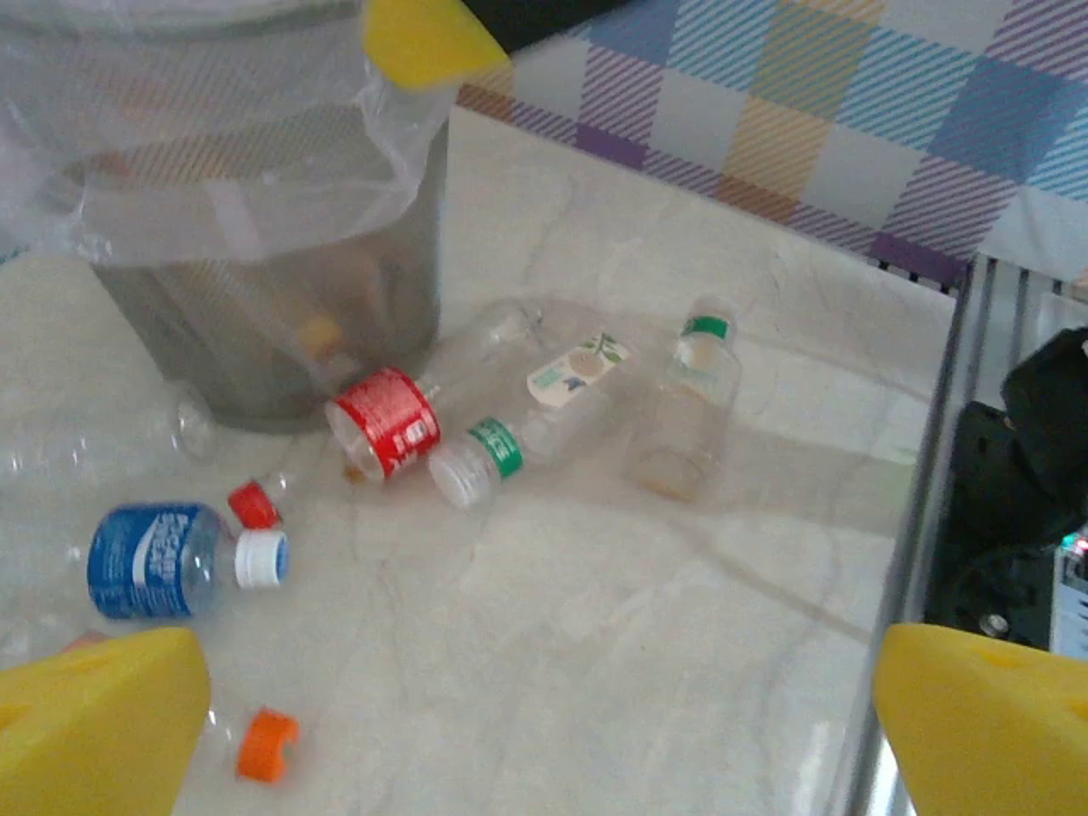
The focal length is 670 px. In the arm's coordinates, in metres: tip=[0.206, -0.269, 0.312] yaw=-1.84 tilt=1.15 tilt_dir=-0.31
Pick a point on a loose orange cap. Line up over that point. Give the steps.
Loose orange cap: at (267, 743)
Where the gripper would land: below the picture
Gap right in the picture ≈ -0.107 m
Gap up in the picture ≈ 0.047 m
Picture right, in the arm's axes = (cos(yaw), sin(yaw)) = (cos(-1.84), sin(-1.84)) = (-0.266, -0.964)
Picture up, in the arm's axes = (-sin(yaw), cos(yaw)) = (0.964, -0.266)
Move = gap right × picture right + gap up × picture up = -0.107 × (-0.266, -0.964) + 0.047 × (0.964, -0.266) = (0.074, 0.091) m
New position = tip + move = (0.206, -0.269) + (0.074, 0.091) = (0.280, -0.178) m
Distance to move = √(0.074² + 0.091²) = 0.117 m
Lined up before the move (within 0.02 m)? 0.117 ≥ 0.02, so no
